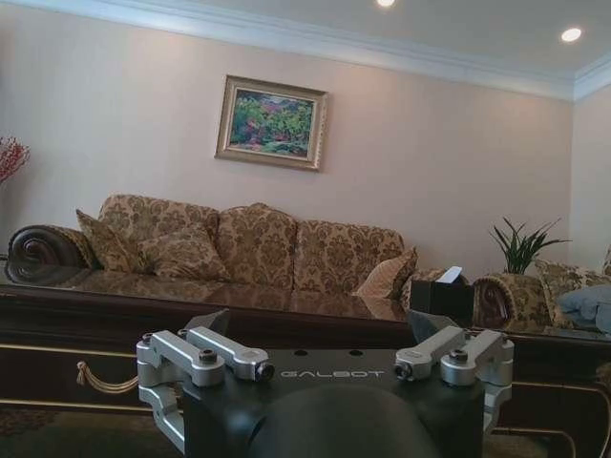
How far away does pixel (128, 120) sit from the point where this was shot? 270.6 cm.
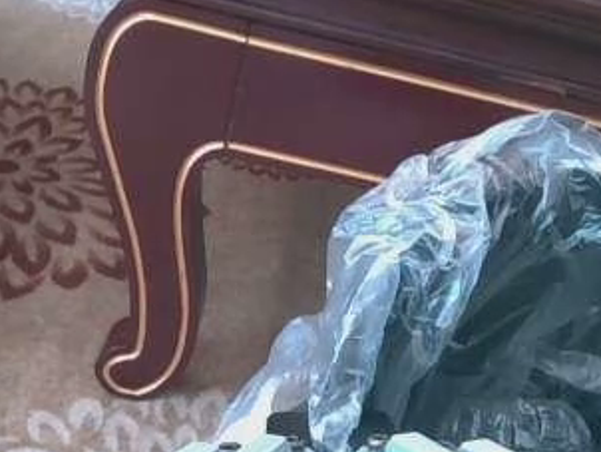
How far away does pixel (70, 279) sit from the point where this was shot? 93.4 cm.
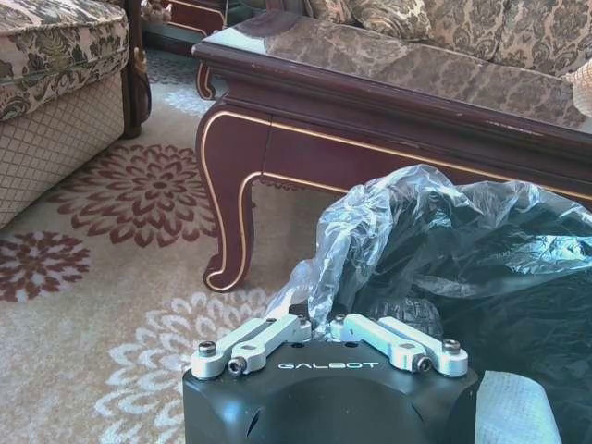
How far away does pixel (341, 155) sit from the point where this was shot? 60.8 cm.
